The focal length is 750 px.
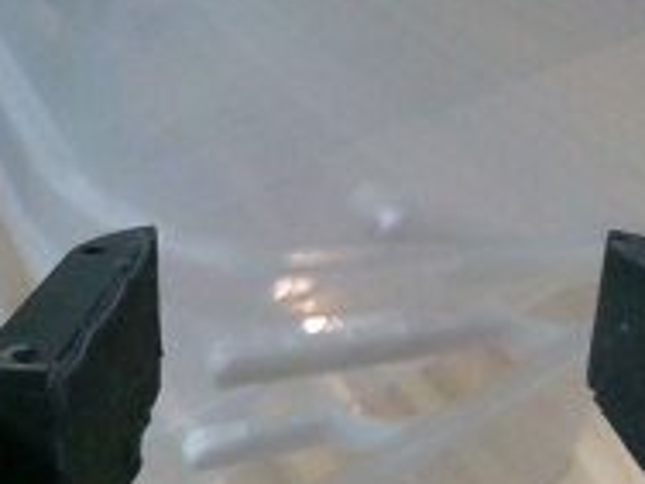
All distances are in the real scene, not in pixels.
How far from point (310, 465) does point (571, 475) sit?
0.10m

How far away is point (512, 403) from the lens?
19.2cm

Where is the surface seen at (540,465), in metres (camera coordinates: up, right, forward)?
(-0.077, 0.076, 0.263)

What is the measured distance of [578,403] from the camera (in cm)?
24.7

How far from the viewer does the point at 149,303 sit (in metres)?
0.09

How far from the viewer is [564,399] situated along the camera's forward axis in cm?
24.0

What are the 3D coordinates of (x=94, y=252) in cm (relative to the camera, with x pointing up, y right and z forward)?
(-0.1, -2.9, 9.5)

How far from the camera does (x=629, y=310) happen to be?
9.4cm

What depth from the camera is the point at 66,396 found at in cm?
6.8

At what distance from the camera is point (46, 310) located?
0.257 ft

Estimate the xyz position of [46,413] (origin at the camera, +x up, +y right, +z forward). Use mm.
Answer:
(-16, -25, 67)

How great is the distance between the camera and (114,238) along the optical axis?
98 mm

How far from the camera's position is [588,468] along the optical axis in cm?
28.9
